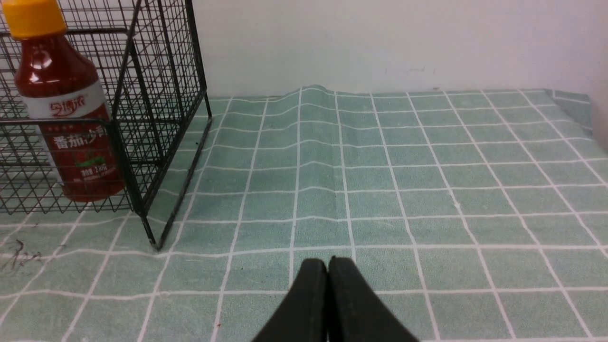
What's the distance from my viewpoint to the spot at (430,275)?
12.6 in
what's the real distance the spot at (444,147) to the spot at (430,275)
7.7 in
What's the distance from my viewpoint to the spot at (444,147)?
18.6 in
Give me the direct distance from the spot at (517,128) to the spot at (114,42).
19.7 in
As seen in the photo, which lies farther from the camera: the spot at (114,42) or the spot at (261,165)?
the spot at (114,42)
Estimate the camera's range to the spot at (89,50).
21.2 in
